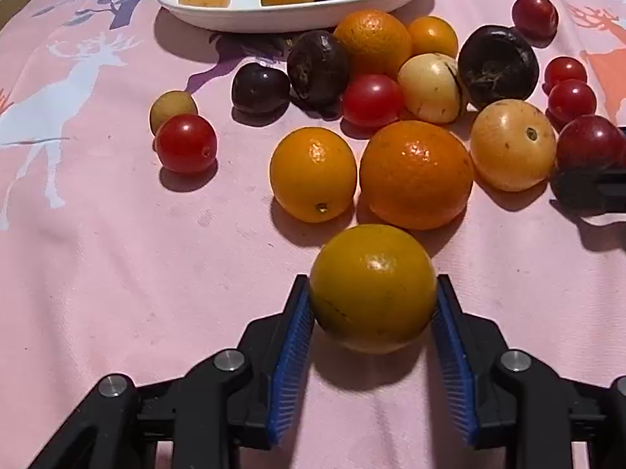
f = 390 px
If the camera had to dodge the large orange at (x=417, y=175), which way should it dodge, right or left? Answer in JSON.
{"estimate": "left"}
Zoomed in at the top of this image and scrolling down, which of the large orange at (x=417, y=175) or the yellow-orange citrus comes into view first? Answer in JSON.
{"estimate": "the large orange"}
